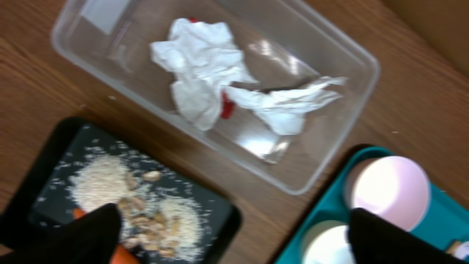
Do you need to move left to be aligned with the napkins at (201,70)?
yes

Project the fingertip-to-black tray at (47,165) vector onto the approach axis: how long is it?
About 19.0 cm along the axis.

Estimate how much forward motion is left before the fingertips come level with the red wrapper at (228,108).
It's 23.1 cm.

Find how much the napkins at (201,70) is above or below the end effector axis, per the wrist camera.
Nudge it 0.9 cm up.

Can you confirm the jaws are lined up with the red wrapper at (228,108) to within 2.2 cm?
no

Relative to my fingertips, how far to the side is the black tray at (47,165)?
From here, 24.9 cm left.

